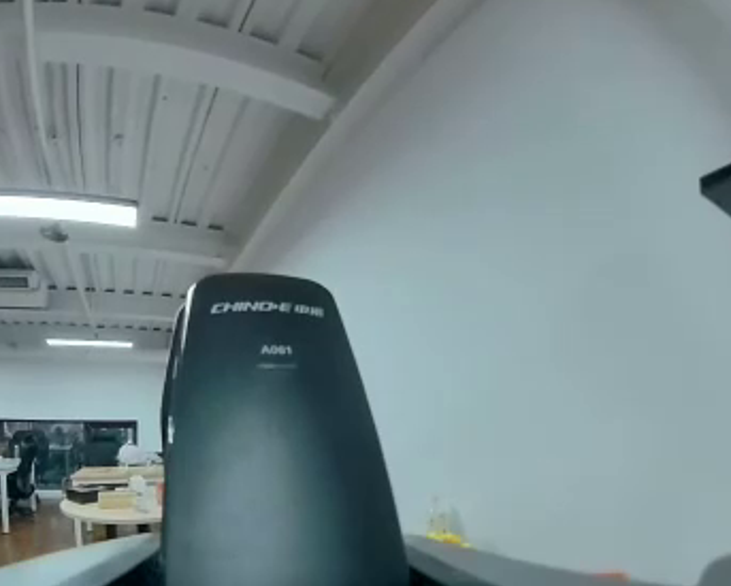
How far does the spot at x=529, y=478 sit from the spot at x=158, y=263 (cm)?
Taking depth into account, the spot at x=158, y=263 and the spot at x=529, y=478 are 363.8 centimeters apart.
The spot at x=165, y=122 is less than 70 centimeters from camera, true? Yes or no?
no
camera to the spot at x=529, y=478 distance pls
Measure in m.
The spot at x=529, y=478 has a depth from the camera of 0.747 meters.
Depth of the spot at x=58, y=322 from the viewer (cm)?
The depth of the spot at x=58, y=322 is 315.1 centimeters.
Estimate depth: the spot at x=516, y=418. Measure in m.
From the viewpoint of this photo, the spot at x=516, y=418 is 0.830 meters away.
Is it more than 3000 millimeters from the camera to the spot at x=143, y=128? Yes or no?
no
